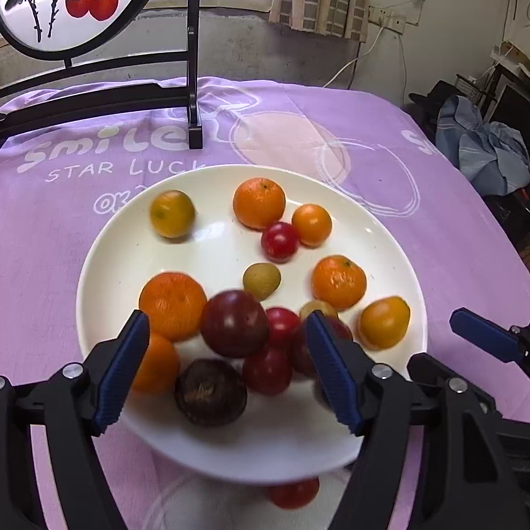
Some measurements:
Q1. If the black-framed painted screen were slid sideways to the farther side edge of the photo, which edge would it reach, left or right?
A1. Right

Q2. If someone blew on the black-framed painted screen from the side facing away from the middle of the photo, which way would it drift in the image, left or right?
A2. Right

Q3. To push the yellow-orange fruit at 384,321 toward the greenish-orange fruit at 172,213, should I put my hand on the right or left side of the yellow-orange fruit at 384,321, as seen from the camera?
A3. Right

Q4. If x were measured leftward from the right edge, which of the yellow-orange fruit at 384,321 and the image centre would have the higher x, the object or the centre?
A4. The centre

